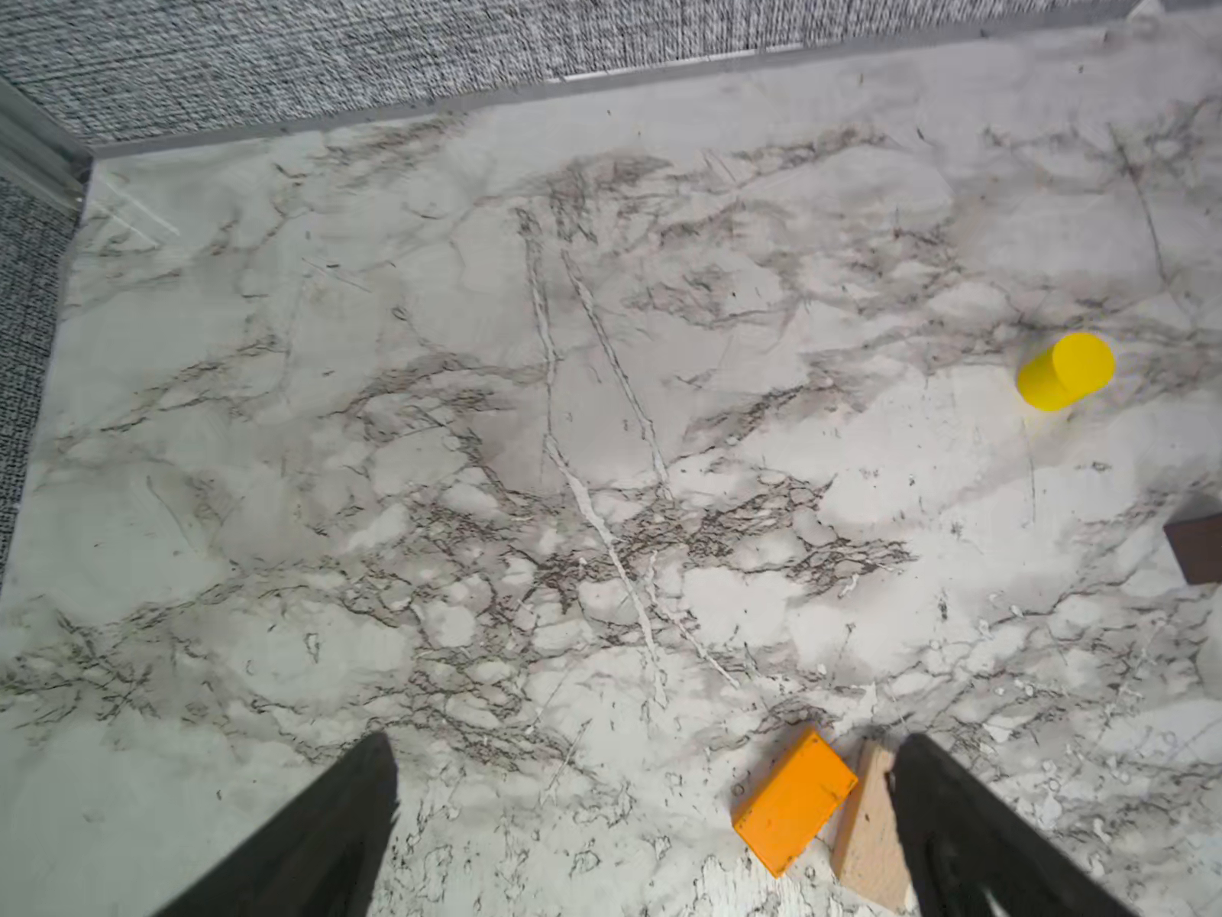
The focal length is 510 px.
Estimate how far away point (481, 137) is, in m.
0.364
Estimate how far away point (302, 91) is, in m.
0.390
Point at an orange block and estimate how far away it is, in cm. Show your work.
Location: (780, 819)
Endpoints: (753, 851), (836, 754)
Size in pixels = √((836 − 753)² + (851 − 754)²) = 128 px
Physical size ≈ 5.8 cm
Distance = focal length × physical size / size in pixels = 510 × 5.8 / 128 = 23.1 cm
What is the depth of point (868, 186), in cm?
32.8
